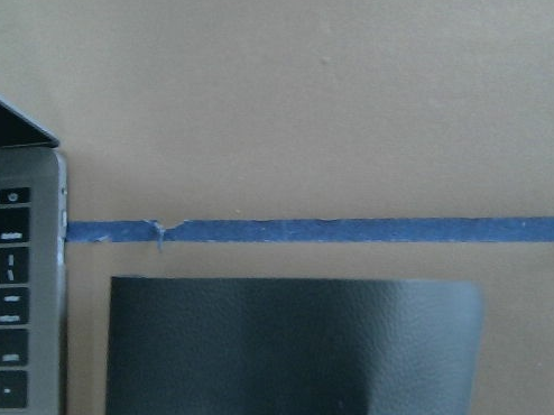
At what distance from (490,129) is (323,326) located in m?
0.112

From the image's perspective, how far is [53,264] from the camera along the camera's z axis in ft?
0.782

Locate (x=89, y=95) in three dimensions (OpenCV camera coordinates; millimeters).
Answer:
(-90, -53, 254)

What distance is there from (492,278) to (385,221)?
4.9cm

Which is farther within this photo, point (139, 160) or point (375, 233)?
point (139, 160)

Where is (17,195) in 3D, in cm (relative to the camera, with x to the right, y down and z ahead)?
(-12.1, -0.5, 24.6)

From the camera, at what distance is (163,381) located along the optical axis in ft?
0.568

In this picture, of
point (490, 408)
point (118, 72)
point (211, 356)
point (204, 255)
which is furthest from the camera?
point (118, 72)

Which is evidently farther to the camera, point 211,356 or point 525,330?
point 525,330

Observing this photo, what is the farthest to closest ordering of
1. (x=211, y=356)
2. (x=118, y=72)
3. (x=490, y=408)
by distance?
(x=118, y=72), (x=490, y=408), (x=211, y=356)

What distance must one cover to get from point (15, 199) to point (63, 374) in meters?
0.084

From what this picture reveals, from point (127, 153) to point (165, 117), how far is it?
0.081ft

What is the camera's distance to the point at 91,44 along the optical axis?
25.7 cm

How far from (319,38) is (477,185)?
0.095 m

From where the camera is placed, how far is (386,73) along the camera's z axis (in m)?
0.226

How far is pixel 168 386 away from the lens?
0.172 metres

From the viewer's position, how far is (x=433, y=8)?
0.225 metres

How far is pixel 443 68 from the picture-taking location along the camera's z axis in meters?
0.221

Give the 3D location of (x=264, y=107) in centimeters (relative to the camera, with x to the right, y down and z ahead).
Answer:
(-0.6, -4.5, 23.5)

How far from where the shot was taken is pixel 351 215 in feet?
0.725

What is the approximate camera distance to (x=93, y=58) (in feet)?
0.838

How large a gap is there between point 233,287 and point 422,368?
0.234 feet

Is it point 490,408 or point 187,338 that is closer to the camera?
point 187,338
